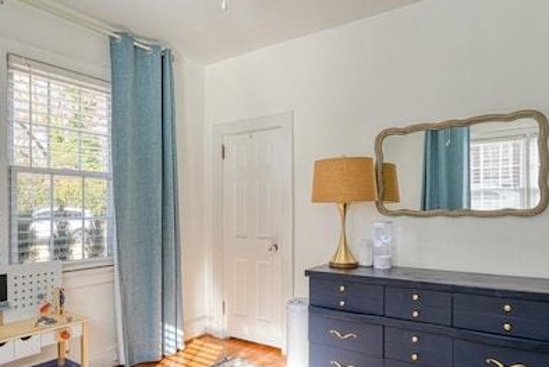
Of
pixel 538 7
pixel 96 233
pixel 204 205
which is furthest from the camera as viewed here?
pixel 204 205

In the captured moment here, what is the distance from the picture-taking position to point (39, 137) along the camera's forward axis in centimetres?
275

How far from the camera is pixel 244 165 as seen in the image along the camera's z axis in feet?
12.4

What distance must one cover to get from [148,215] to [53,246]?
2.42 feet

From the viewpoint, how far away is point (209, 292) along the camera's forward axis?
395 centimetres

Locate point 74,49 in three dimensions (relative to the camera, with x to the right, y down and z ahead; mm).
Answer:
(-1470, -969, 2975)

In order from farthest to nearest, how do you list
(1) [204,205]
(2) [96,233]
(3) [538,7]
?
(1) [204,205] → (2) [96,233] → (3) [538,7]

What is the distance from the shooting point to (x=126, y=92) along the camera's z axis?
10.3 feet

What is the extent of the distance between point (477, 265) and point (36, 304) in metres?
2.83

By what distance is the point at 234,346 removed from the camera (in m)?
3.57

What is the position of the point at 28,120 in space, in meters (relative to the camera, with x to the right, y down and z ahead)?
(-1.67, -0.42, 2.69)

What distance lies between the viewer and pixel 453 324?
2.21 m

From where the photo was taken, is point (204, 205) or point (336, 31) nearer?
point (336, 31)

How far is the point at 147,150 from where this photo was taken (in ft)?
10.8

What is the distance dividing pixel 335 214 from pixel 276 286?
0.85 meters

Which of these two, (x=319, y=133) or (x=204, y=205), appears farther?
(x=204, y=205)

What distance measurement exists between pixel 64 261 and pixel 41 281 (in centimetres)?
30

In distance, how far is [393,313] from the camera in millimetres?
2382

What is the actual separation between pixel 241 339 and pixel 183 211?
1334mm

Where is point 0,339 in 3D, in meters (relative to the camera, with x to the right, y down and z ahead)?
(-1.48, 0.84, 2.05)

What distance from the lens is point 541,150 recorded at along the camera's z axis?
2458mm

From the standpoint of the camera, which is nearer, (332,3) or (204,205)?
(332,3)

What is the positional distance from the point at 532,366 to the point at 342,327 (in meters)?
1.00
